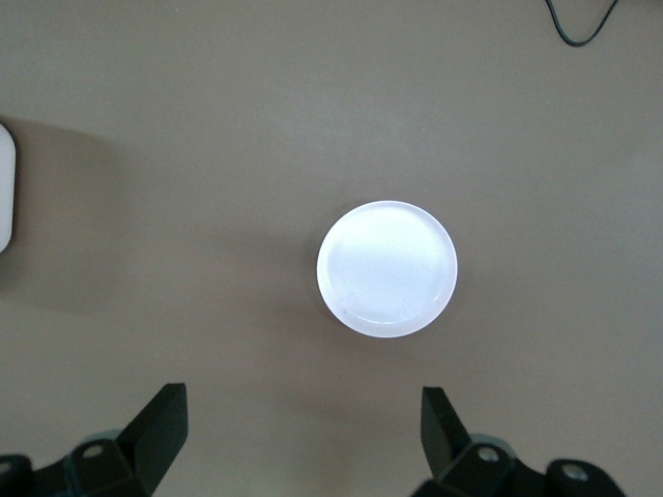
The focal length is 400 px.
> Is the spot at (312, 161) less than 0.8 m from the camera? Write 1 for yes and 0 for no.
1
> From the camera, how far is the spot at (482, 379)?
About 0.569 m.
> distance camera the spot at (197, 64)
Depth: 0.517 m.
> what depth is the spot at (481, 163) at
It's roughly 0.522 m from the lens.
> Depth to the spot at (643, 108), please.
It's about 0.503 m away.
